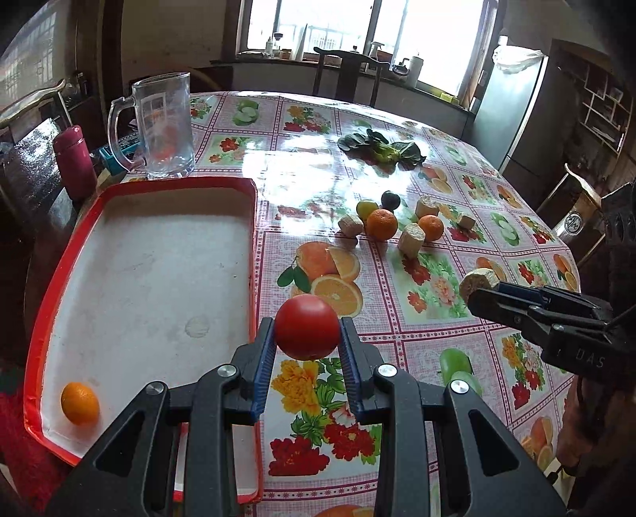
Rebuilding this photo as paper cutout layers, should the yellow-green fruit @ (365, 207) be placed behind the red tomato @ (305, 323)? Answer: Yes.
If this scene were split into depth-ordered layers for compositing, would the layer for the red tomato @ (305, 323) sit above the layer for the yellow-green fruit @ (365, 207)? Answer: Yes.
